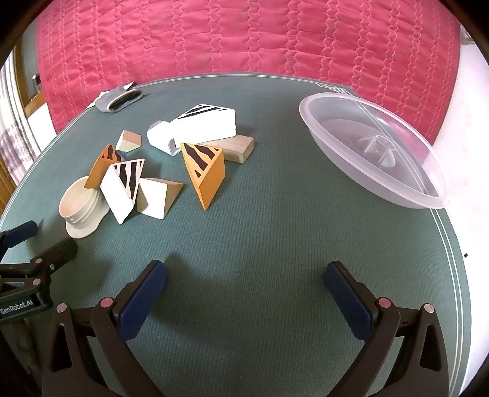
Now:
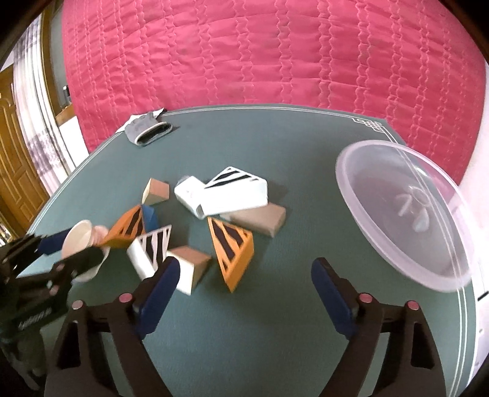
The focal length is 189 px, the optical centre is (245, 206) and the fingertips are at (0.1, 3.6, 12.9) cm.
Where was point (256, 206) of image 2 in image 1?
[226, 137]
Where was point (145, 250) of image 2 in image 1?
[119, 176]
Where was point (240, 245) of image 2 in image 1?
[212, 157]
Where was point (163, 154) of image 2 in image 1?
[134, 115]
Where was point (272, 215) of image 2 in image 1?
[241, 143]
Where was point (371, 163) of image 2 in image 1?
[333, 111]
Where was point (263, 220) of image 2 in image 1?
[232, 146]
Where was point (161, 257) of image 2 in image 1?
[134, 182]
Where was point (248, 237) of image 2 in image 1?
[219, 151]
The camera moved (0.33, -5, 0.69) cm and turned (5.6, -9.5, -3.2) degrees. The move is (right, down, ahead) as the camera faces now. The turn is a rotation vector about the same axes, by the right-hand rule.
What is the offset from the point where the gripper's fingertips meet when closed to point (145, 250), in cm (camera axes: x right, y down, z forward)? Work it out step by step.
In image 1: (119, 176)
Lens distortion: too large to triangulate
Depth: about 12.9 cm
Right of the camera: about -7.7 cm
Down from the camera: about 3.4 cm
Offset = (right, down, depth) - fingertips = (-7.7, 3.4, 12.9) - (0.1, 3.6, 12.9) = (-7.8, -0.2, 0.0) cm
Would the fingertips close on that exact spot? no
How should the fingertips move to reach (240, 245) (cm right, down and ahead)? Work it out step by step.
In image 1: (212, 157)
Lens distortion: small
With the camera's turn undone = (212, 157) rotated by (-5.6, 9.5, 3.2) degrees = (246, 176)
Disparity in y = 176 - 245 = -69 px
Pixels from centre = 176 - 206 = -30 px
Depth = (focal length * move down - pixels from centre * move ahead) / disparity = (189 * (-5) - (-30) * 0.69) / (-69) = (-945 - (-20.7)) / (-69) = -924.3 / (-69) = 13.4 cm
Right of the camera = (x - centre x) * depth / focal length = (240 - 245) * 13.4 / 189 = -0.4 cm
Down from the camera = (y - centre y) * depth / focal length = (245 - 206) * 13.4 / 189 = 2.8 cm
Offset = (right, down, depth) - fingertips = (-0.4, 2.8, 13.4) - (0.1, 3.6, 12.9) = (-0.5, -0.8, 0.5) cm
Would the fingertips close on that exact spot? maybe
